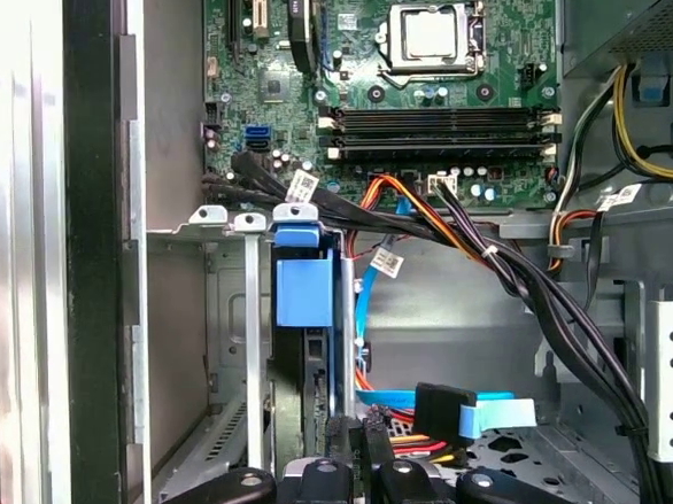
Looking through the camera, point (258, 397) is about 18 cm away.
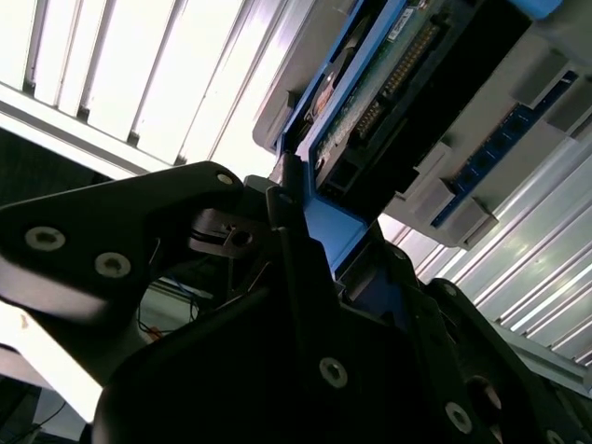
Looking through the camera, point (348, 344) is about 7 cm away.
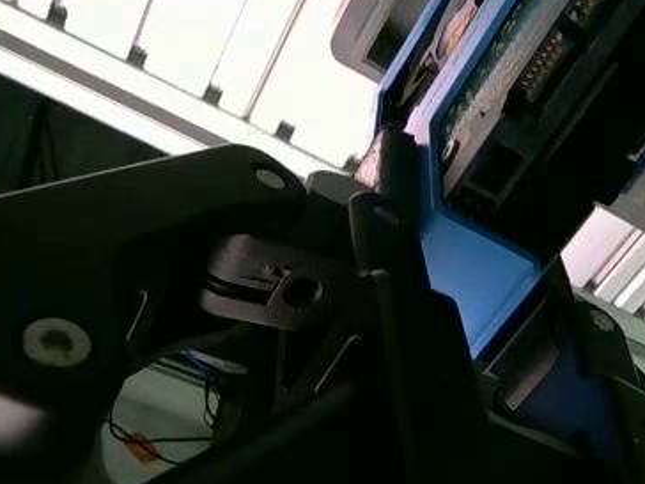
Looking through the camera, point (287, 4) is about 34 cm away.
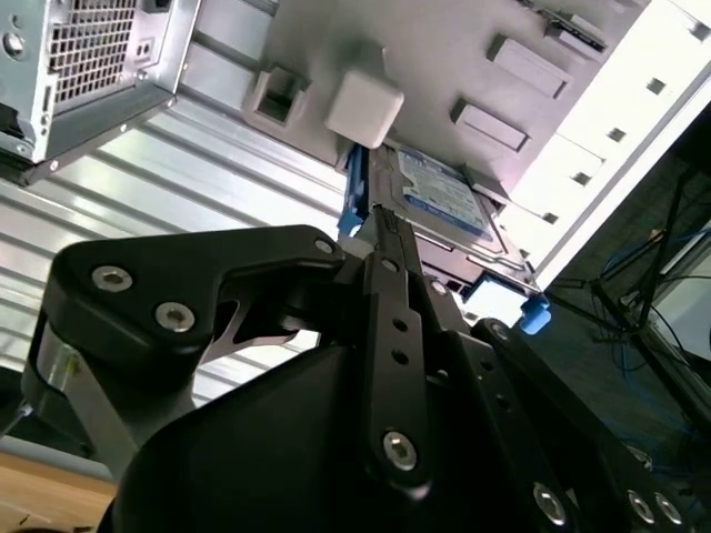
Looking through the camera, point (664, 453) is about 177 cm away.
